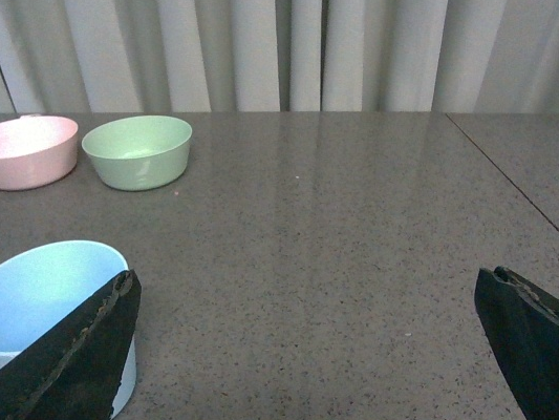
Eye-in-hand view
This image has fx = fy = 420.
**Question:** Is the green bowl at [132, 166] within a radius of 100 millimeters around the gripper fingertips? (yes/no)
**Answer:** no

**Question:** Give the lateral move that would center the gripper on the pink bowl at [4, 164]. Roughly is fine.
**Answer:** left by 270 millimeters

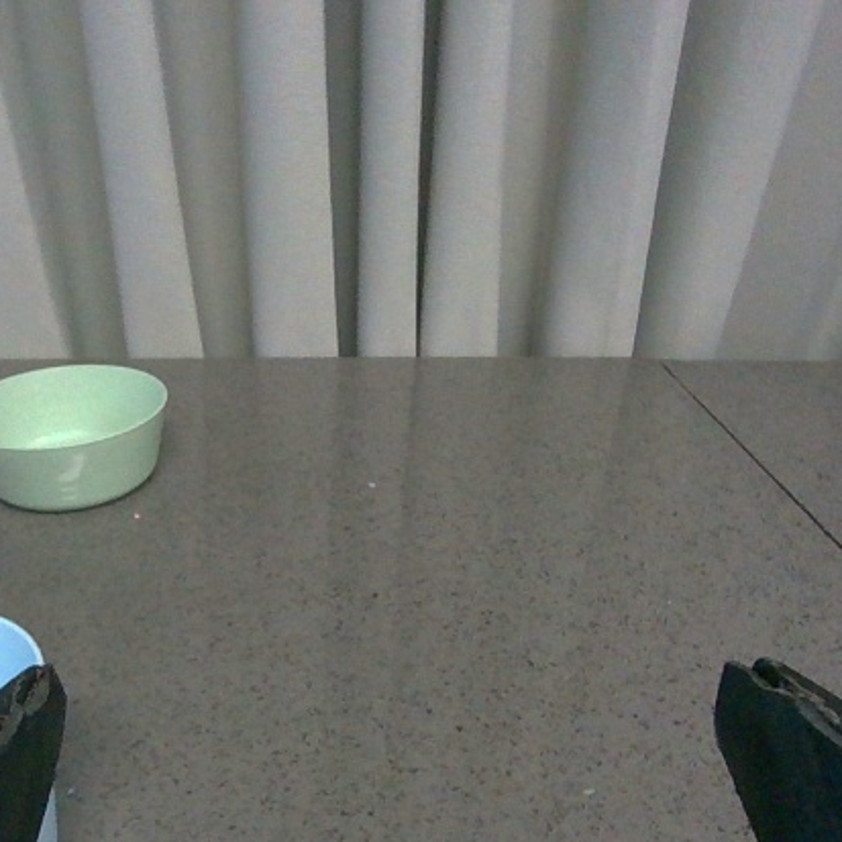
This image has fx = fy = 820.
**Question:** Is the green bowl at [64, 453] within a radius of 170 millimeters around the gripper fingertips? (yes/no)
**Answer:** no

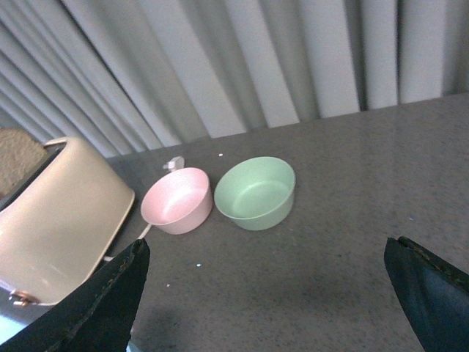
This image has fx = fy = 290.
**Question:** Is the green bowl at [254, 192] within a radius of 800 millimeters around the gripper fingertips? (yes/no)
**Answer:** yes

